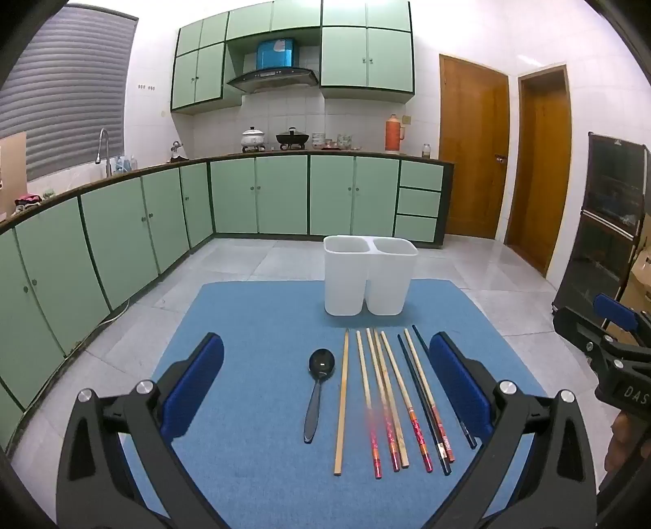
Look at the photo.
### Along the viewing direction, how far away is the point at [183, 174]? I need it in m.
It's roughly 1.62 m from the lens.

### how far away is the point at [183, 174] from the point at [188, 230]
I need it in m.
I get 0.46 m.

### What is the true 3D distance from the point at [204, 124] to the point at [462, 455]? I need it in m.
Straight line: 3.15 m.

